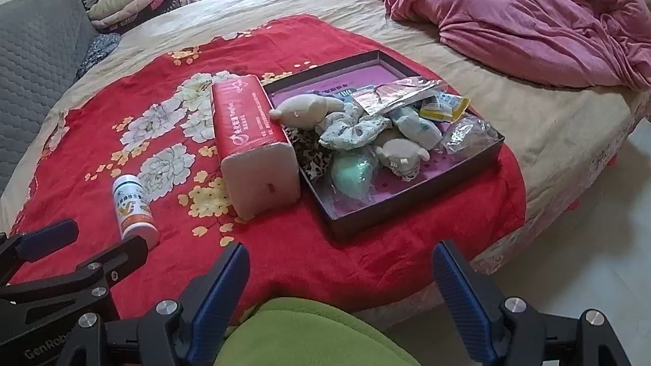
### If the mint-green ball slides right in the image, does the sideways gap between it and the red tissue pack get smaller?
no

### Is pulling the patterned scrunchie to the right in the photo a way to move it away from the red tissue pack?
yes

